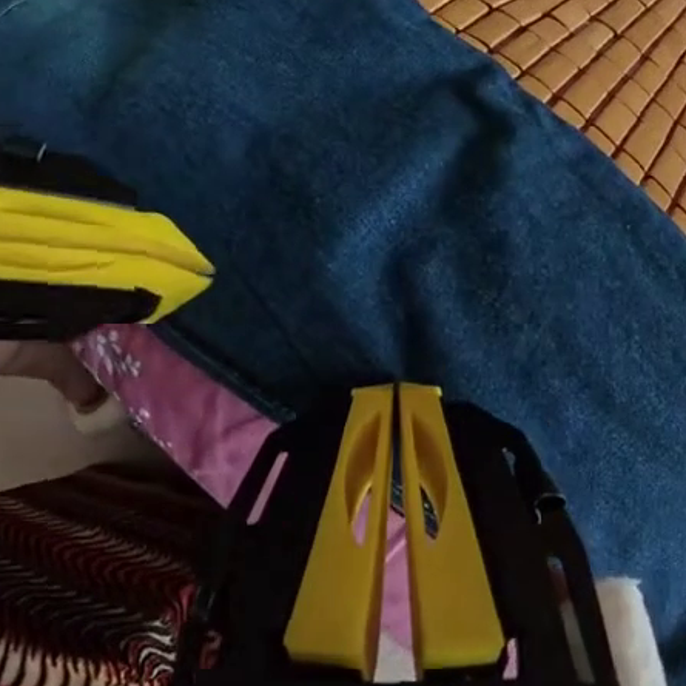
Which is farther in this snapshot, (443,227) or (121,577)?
(121,577)

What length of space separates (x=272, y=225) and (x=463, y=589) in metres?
0.180

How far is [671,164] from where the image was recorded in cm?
23.2

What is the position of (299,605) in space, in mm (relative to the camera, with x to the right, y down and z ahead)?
(-8, 41, 61)

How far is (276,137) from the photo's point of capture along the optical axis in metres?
0.210

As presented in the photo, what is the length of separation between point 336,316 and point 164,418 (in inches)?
4.43

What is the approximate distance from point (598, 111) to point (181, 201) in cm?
26.6

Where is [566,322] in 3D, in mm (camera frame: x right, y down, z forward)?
(106, -11, 188)

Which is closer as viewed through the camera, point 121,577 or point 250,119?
point 250,119

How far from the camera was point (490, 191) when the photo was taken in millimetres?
206

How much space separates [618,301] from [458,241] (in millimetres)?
89

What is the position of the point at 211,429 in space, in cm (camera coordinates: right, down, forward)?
(-6.8, 4.3, 21.6)

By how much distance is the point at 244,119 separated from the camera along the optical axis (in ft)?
0.697

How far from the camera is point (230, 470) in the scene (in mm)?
218

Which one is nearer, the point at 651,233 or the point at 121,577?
the point at 651,233

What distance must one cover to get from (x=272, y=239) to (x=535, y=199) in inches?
5.29

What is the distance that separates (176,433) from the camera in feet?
0.737

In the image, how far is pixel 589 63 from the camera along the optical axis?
0.250 metres

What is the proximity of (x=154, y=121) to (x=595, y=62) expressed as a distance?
0.987ft

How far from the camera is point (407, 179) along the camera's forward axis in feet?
0.679

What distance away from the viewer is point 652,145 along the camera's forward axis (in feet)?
0.768
